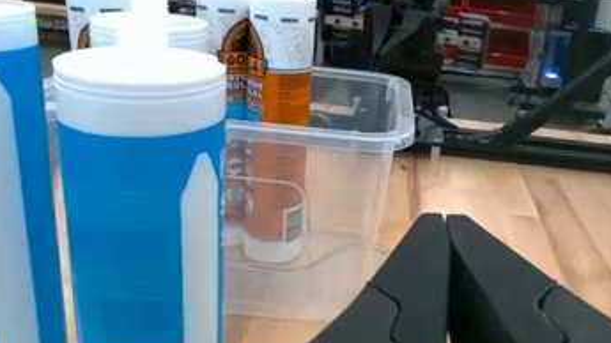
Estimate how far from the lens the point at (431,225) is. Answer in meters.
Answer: The point at (431,225) is at a depth of 0.098m.
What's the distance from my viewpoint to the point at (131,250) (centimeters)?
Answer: The z-distance from the camera to the point at (131,250) is 18.2cm.
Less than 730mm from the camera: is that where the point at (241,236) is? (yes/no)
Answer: Yes.
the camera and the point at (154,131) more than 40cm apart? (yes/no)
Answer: No.
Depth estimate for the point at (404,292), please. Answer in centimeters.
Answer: The point at (404,292) is at a depth of 7.3cm.
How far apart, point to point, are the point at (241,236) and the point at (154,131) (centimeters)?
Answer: A straight line from the point at (241,236) to the point at (154,131) would be 24.2cm long.
